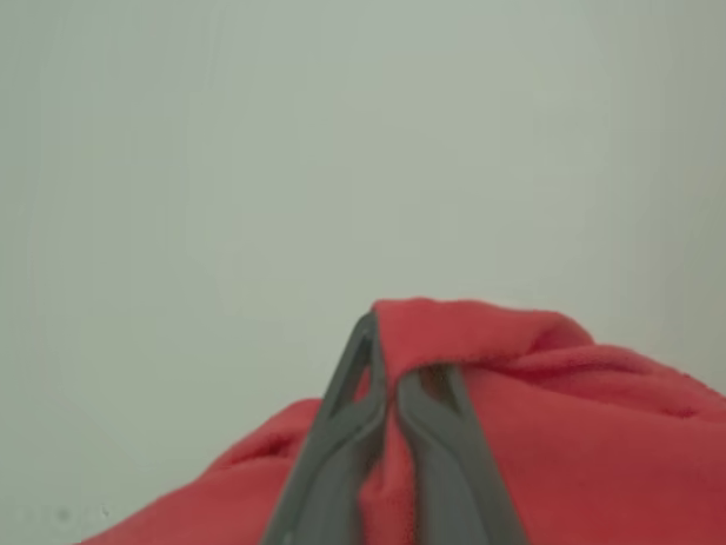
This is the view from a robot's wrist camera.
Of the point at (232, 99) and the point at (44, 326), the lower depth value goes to the point at (44, 326).
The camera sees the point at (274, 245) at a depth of 48cm.
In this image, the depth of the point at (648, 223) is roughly 63cm.
